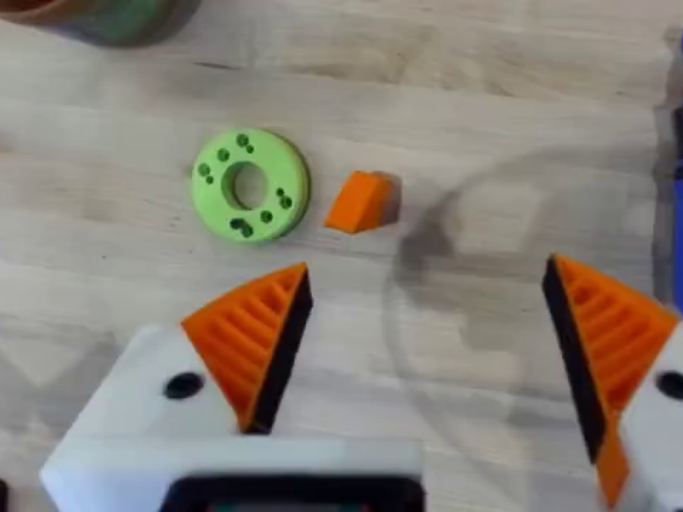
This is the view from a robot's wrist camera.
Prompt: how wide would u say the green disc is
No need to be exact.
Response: 4 in, roughly.

